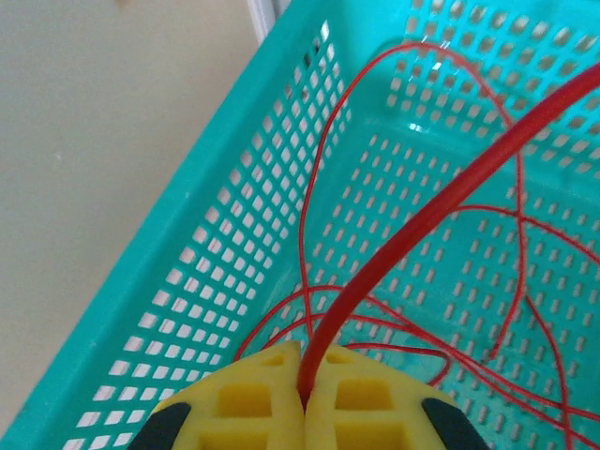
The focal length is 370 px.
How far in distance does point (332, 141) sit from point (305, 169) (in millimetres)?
35

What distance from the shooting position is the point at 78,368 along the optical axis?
0.133 meters

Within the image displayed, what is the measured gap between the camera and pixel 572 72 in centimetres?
18.9

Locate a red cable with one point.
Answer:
(412, 220)

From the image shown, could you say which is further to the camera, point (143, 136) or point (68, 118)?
point (143, 136)

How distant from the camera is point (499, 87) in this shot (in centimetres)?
21.4

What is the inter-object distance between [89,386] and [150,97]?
0.165m

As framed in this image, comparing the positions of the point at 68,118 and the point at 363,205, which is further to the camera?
the point at 363,205

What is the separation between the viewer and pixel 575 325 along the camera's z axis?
213 millimetres

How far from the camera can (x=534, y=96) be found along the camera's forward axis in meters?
0.208

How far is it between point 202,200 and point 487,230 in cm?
18.1

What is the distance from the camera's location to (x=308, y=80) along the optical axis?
198mm

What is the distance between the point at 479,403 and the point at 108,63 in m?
0.274

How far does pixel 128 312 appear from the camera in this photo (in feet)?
0.471

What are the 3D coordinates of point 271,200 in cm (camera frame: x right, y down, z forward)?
(-1.6, -1.4, 20.7)

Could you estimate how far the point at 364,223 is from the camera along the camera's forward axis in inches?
9.67

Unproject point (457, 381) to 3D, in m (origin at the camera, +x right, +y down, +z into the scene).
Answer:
(0.090, 0.090, 0.210)
